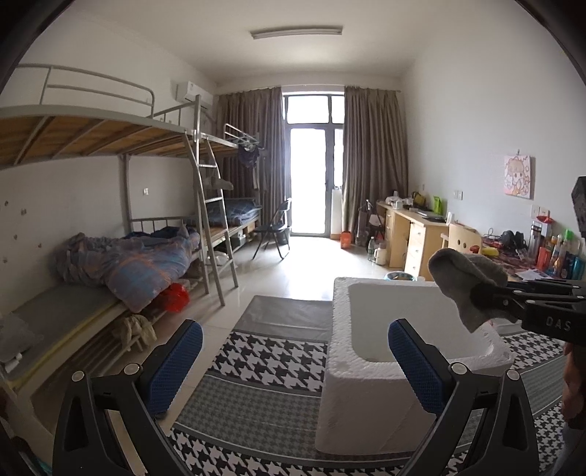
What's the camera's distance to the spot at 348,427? Somewhere near 0.156m.
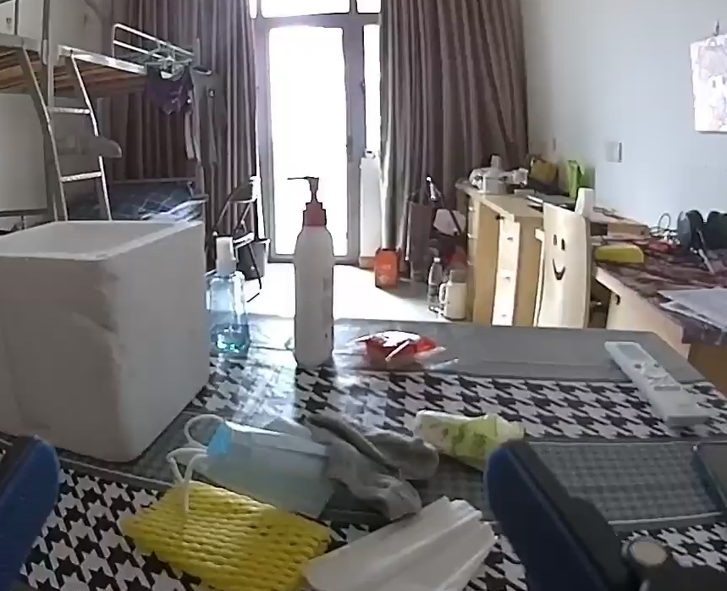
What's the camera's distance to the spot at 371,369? Somewhere near 0.552m.
